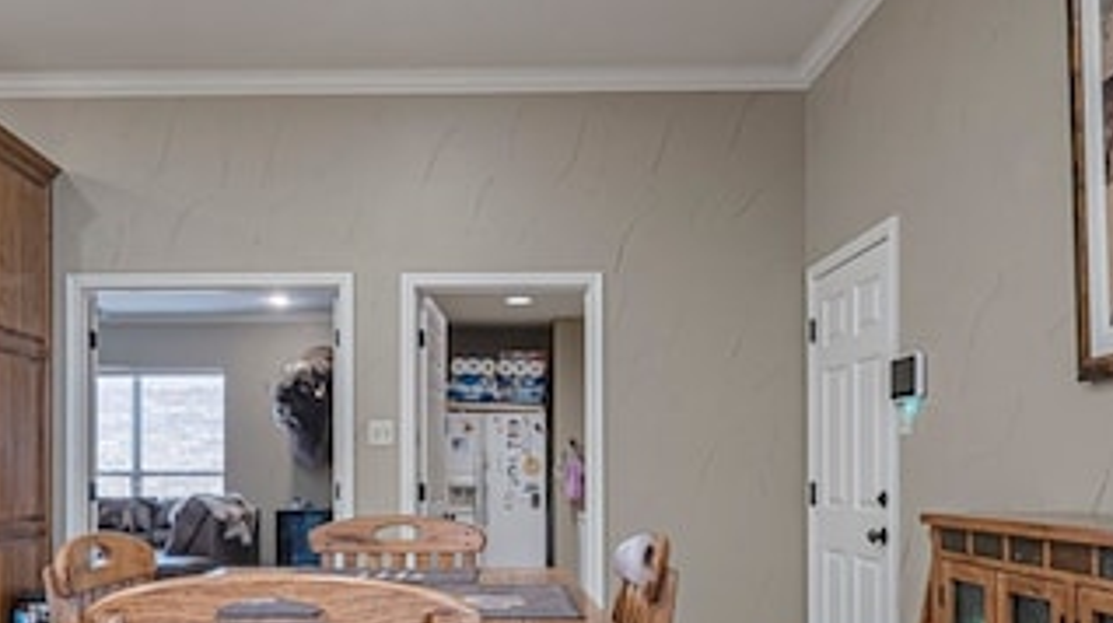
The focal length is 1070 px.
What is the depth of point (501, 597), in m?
2.13
